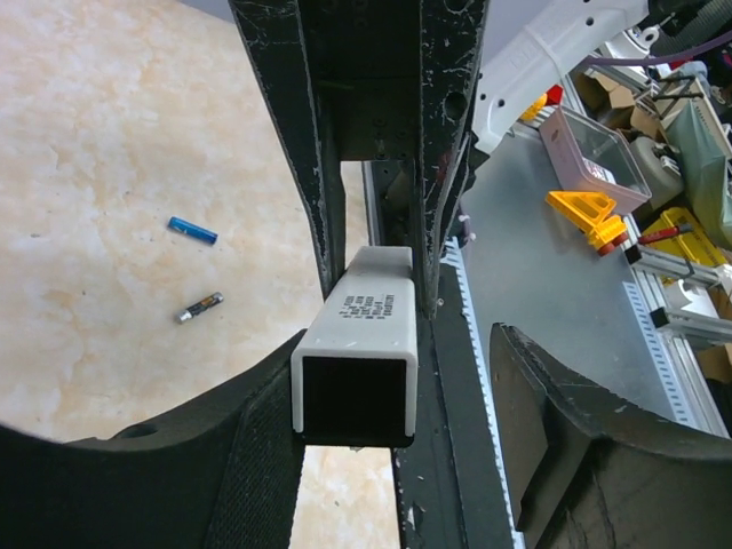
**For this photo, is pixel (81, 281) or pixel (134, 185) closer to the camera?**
Pixel (81, 281).

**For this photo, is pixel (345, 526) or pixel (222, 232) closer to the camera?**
Pixel (345, 526).

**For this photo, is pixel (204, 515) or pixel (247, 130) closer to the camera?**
Pixel (204, 515).

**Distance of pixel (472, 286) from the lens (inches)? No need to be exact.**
24 inches.

